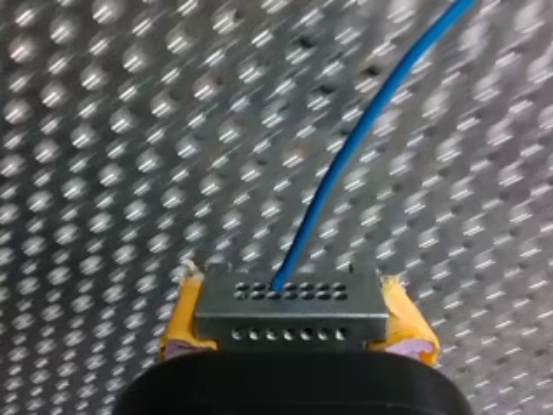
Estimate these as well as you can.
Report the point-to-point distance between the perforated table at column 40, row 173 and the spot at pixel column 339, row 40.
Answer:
~14.3 centimetres.
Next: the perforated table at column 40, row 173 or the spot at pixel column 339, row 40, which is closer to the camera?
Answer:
The spot at pixel column 339, row 40.
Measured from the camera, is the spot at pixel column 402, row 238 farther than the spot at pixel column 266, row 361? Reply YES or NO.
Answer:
YES.
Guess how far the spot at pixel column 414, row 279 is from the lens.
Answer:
~25.0 centimetres.
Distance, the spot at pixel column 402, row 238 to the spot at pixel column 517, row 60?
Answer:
~8.7 centimetres.
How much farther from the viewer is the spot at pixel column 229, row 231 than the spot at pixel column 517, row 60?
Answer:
~5.0 centimetres.
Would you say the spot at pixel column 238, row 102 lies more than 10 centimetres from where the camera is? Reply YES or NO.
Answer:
YES.
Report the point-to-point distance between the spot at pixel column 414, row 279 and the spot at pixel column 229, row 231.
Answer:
~9.1 centimetres.
